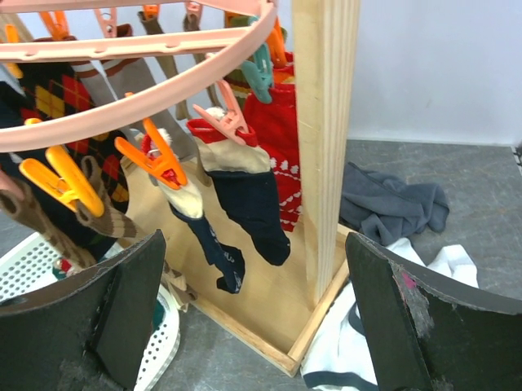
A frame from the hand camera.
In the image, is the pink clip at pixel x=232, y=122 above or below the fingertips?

above

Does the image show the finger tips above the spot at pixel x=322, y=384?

yes

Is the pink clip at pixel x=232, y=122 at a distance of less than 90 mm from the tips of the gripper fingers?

no

